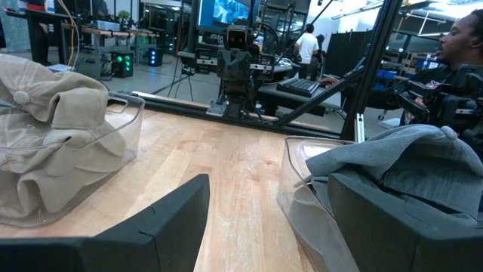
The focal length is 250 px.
Input: Which direction and how far sideways to align the fingertips with the top button at (20,95) in inches? Reply in plain English.
Output: Compared with the fingertips, the top button at (20,95) sits off to the side by 11.8 inches to the left.
Input: how much distance between gripper fingers and the grey cloth at (418,162)
In inches, please. Reply in plain English.
Output: The grey cloth at (418,162) sits 10.5 inches from the gripper's fingertips.
Input: Along the gripper's pointing direction, how far is the fingertip plane from the top button at (20,95) in inches? Reply in plain English.
Output: The along-axis distance from the fingertips to the top button at (20,95) works out to 8.5 inches.
